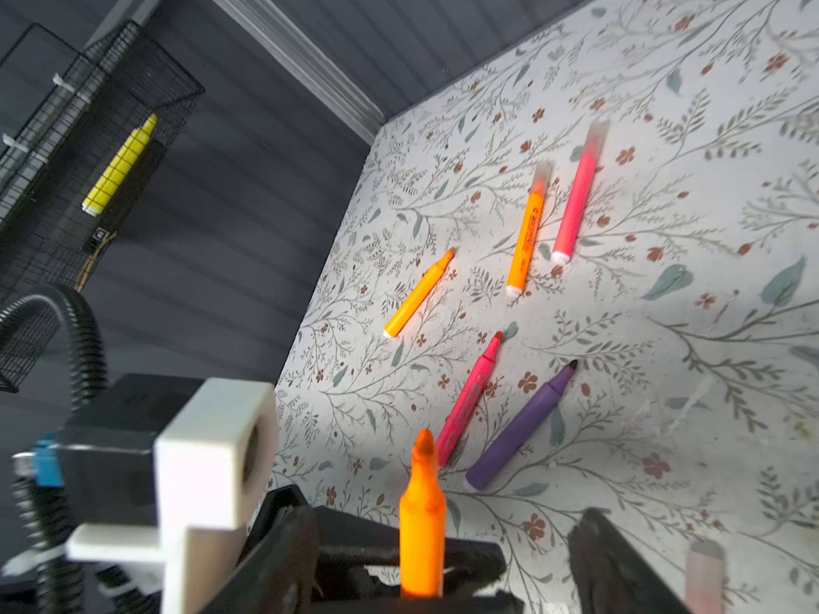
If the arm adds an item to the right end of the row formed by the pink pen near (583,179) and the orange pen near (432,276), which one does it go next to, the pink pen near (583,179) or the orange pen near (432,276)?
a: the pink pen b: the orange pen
a: the pink pen
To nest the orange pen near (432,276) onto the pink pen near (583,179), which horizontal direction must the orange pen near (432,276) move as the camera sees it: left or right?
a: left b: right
b: right
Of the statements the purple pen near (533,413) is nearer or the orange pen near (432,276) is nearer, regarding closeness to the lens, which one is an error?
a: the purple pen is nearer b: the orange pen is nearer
b: the orange pen is nearer
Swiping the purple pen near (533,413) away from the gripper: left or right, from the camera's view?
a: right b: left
a: right
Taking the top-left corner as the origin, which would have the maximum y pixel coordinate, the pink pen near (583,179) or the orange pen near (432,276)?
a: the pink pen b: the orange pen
b: the orange pen
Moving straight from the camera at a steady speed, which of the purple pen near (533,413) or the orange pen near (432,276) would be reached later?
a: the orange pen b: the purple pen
a: the orange pen
